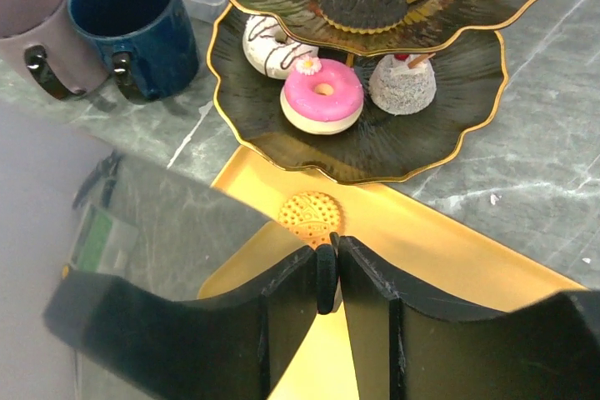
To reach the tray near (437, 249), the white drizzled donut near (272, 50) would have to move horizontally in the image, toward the right.
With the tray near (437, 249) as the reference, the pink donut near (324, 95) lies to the left in the picture.
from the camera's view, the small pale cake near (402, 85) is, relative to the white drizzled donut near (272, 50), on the right.
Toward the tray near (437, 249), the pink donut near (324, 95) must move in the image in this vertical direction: down.
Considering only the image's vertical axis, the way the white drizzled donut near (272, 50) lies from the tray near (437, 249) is up.
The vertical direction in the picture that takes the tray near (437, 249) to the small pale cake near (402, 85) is up.
